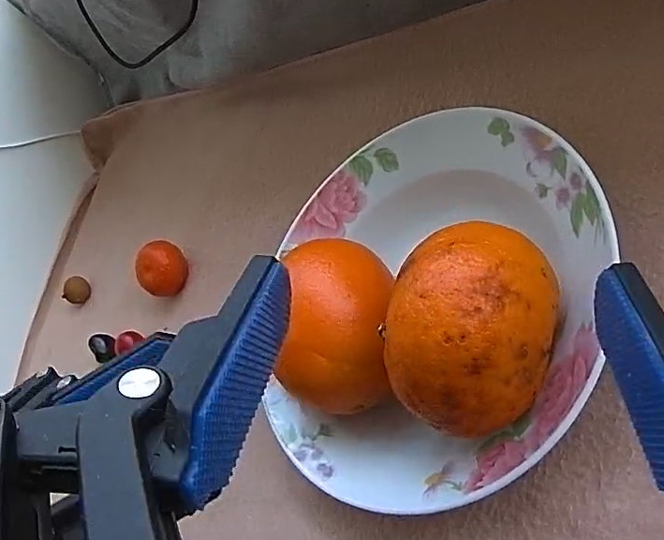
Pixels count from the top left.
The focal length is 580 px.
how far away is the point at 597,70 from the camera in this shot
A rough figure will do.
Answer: About 235 mm.
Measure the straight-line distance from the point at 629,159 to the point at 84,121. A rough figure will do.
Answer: About 597 mm.
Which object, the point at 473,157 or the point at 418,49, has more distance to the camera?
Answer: The point at 418,49.
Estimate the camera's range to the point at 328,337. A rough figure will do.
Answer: About 225 mm.
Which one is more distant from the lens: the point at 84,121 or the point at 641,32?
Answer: The point at 84,121.
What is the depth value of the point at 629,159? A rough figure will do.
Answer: About 215 mm.
